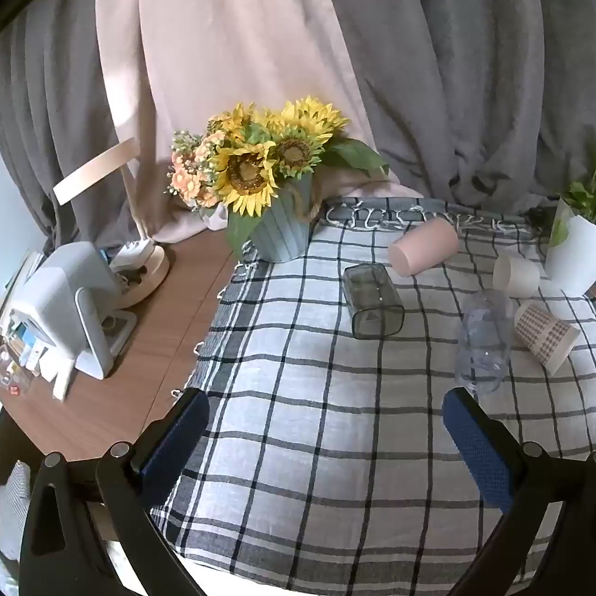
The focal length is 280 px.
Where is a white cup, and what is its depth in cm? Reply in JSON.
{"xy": [516, 274], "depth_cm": 35.3}
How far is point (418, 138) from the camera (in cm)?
42.2
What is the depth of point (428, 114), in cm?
36.9
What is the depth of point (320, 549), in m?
0.199
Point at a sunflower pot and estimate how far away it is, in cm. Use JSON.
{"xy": [281, 231], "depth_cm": 44.3}
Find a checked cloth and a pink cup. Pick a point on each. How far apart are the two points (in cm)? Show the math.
Checked cloth: at (329, 434), depth: about 28.6 cm
Pink cup: at (424, 252), depth: about 41.4 cm
Difference across the image: about 26.7 cm
Depth difference = 41.4 - 28.6 = 12.8 cm
Straight-line distance = sqrt(difference across the image^2 + depth difference^2) = sqrt(26.7^2 + 12.8^2) = 29.6 cm
